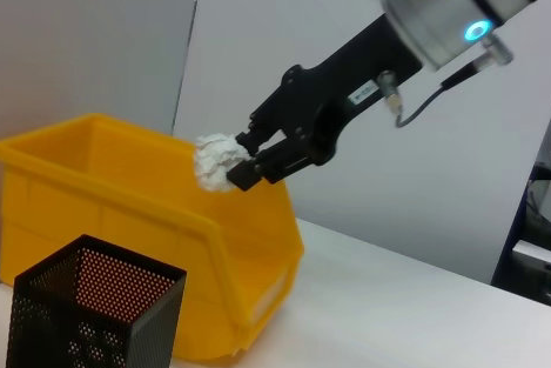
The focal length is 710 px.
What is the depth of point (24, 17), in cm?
55.5
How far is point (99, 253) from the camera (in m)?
0.434
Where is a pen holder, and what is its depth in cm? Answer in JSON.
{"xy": [95, 313], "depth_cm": 35.9}
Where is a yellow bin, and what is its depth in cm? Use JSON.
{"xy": [123, 201], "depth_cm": 48.8}
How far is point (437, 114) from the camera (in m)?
0.784
